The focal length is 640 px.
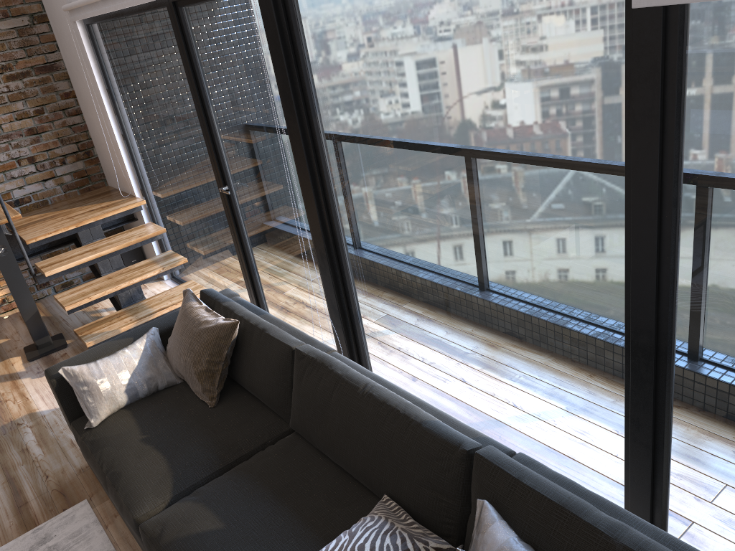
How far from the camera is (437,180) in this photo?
2.27m

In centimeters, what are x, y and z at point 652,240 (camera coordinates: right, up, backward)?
(74, 12, -165)

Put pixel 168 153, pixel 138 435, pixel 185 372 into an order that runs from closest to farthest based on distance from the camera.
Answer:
pixel 138 435 → pixel 185 372 → pixel 168 153

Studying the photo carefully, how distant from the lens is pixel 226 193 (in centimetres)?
363

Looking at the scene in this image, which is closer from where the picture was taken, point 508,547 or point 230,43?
point 508,547

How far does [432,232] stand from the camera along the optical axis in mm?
2411

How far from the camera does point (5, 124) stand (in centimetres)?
496

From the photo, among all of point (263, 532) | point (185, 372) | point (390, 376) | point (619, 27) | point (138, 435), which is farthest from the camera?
point (390, 376)

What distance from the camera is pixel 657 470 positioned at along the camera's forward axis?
1974 mm

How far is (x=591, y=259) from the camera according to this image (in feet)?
6.15

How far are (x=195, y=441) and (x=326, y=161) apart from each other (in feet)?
4.31

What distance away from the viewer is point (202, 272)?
468 cm

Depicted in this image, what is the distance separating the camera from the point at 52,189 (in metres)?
5.28

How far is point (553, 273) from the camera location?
201cm

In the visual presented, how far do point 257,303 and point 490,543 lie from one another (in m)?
2.70

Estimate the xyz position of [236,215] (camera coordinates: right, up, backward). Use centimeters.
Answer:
(-78, 41, -377)

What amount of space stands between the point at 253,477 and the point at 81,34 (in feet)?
12.0

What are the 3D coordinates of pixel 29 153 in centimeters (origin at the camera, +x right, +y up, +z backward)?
(-272, 105, -511)

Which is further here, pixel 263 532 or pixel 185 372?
pixel 185 372

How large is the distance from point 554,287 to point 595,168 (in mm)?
437

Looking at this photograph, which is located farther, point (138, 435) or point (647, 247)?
point (138, 435)

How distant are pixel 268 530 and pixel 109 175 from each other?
13.6 feet

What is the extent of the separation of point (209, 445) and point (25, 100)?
3.80m
